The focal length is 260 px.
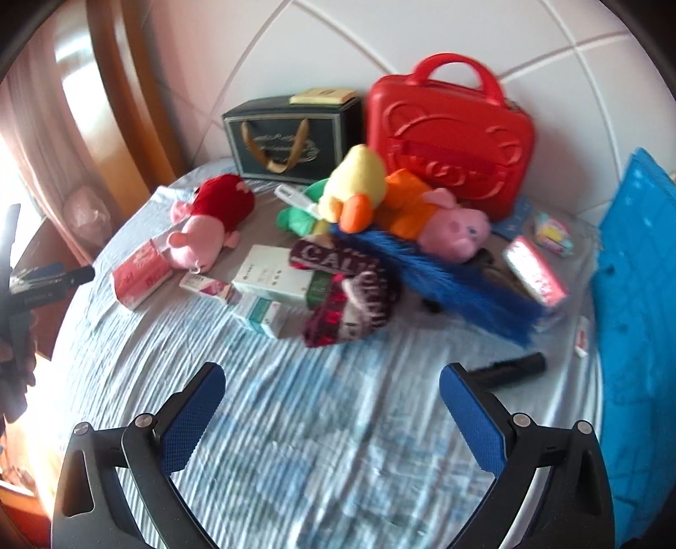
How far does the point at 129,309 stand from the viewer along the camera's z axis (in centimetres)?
36.2

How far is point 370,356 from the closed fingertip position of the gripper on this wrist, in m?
0.195

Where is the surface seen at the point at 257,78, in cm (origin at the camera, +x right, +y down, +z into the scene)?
(-18.2, -50.7, 46.0)

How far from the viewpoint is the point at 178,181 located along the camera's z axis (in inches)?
24.43

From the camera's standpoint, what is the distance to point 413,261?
0.297 meters

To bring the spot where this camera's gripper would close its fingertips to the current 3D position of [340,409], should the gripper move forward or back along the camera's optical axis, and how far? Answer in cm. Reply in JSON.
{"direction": "forward", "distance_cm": 14.9}

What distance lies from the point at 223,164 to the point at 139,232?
0.304 meters

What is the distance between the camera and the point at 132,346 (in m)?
0.332

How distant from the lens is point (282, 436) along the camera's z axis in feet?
0.861

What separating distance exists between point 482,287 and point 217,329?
1.171ft

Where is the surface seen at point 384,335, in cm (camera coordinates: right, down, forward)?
(6.6, 6.0, 32.8)

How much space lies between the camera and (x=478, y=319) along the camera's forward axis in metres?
0.283

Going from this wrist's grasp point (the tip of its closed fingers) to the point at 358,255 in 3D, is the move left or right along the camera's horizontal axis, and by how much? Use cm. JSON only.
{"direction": "right", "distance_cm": 2.8}

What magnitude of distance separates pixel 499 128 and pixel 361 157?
23.1 centimetres

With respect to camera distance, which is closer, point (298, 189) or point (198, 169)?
point (298, 189)

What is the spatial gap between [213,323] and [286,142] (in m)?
0.359

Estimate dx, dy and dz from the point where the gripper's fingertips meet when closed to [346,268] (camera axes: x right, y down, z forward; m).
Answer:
(0.015, -0.060, 0.175)

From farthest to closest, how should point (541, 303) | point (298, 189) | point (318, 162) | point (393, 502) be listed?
point (298, 189), point (318, 162), point (541, 303), point (393, 502)

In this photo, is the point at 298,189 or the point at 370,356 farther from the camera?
the point at 298,189

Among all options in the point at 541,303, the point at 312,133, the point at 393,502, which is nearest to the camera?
the point at 393,502

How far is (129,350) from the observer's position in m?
0.329

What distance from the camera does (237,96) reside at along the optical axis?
1.665 ft

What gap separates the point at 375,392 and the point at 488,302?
173mm

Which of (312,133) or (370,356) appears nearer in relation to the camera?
(370,356)

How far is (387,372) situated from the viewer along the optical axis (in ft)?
0.984

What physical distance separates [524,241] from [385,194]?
0.226 metres

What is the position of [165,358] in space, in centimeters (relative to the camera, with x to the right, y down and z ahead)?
(-24.9, 10.4, 32.1)
